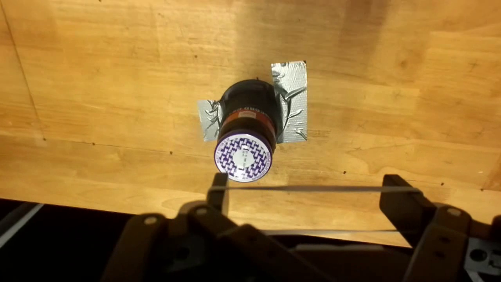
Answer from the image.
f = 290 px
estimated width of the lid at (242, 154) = 0.064 m.
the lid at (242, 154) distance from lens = 0.320 m.
